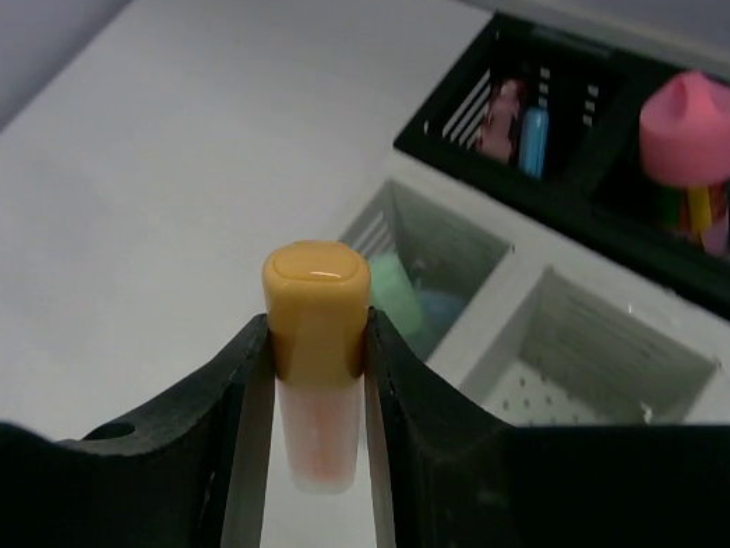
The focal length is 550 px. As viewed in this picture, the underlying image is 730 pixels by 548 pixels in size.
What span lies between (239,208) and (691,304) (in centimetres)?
34.0

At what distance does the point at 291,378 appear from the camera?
13.9 centimetres

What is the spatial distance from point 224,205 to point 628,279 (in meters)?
0.334

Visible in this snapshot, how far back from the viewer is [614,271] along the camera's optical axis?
0.238m

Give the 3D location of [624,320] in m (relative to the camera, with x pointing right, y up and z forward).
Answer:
(0.110, -0.019, 0.238)

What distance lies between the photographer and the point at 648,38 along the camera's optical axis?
453 millimetres

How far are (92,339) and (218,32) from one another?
1.107 ft

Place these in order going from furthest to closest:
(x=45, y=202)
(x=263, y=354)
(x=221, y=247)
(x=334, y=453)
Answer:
(x=45, y=202)
(x=221, y=247)
(x=334, y=453)
(x=263, y=354)

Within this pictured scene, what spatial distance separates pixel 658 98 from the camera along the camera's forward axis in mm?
253

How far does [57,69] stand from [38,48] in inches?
1.27

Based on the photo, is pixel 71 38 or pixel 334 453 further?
pixel 71 38

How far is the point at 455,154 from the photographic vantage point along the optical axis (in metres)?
0.281

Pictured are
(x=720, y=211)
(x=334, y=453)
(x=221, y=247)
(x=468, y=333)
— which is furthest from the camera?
(x=221, y=247)

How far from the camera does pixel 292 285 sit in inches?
4.72

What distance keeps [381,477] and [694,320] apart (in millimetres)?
190

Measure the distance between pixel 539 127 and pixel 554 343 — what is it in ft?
0.414

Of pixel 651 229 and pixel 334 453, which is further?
pixel 651 229

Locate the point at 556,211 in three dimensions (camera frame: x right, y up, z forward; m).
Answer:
(0.087, 0.029, 0.255)

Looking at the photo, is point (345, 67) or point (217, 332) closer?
point (217, 332)

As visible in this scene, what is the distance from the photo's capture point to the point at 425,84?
18.55 inches

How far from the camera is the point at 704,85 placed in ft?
0.774

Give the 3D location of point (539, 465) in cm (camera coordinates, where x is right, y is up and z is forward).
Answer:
(1.0, -1.1, 3.3)

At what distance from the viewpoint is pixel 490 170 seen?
273 millimetres
